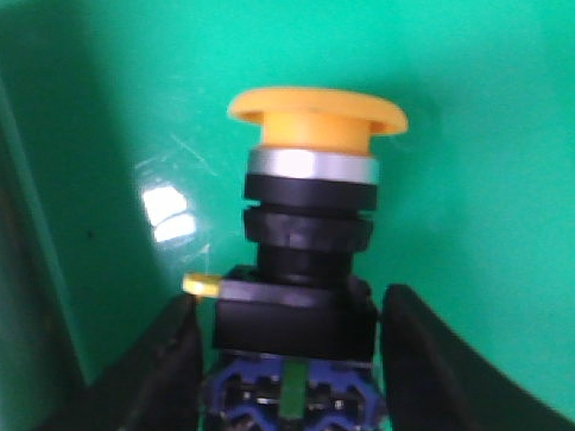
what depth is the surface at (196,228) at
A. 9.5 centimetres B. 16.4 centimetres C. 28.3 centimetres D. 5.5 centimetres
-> B
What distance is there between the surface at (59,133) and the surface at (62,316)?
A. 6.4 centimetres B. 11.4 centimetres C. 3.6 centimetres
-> A
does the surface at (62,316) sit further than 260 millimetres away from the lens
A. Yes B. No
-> B
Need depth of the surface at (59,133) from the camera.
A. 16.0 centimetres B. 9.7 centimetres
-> A
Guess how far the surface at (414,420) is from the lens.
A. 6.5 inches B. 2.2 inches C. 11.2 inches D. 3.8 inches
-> D
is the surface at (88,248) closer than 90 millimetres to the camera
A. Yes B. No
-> B
